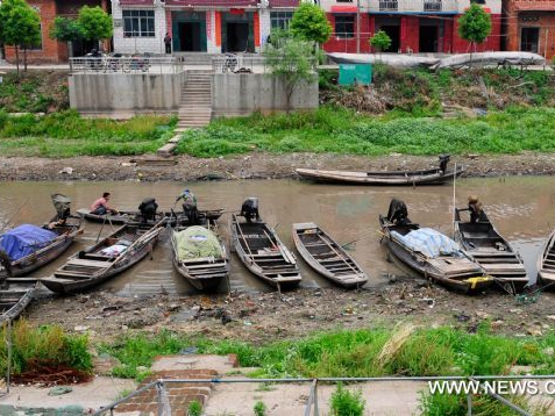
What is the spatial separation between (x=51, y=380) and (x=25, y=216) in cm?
1362

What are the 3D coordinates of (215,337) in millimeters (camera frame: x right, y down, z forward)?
(-1190, 2501, 13504)

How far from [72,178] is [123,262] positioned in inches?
460

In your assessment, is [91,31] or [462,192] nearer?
[462,192]

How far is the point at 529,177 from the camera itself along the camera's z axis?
1113 inches

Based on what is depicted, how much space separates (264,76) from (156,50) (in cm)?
1050

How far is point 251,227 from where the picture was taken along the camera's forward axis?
778 inches

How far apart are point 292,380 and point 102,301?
9.10 meters

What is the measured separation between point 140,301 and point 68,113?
64.7 ft

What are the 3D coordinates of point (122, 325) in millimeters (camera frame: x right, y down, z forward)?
(-3163, 2414, 14262)

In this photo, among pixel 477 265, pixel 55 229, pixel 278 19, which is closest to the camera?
pixel 477 265

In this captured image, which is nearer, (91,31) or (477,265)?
(477,265)

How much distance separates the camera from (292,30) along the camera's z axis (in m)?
35.4

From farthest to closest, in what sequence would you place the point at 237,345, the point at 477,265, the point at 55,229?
the point at 55,229, the point at 477,265, the point at 237,345

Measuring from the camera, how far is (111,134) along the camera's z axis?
31.6 meters

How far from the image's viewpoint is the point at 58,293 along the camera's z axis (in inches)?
629

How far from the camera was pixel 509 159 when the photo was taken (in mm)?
29605

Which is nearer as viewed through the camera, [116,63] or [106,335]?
[106,335]

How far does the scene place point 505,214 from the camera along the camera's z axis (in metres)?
23.5

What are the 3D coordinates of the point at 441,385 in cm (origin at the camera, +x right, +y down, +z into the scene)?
(194, 210, 835)

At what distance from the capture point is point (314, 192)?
26.3 metres

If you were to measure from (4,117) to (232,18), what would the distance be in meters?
15.5

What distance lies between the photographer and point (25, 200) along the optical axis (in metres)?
25.1
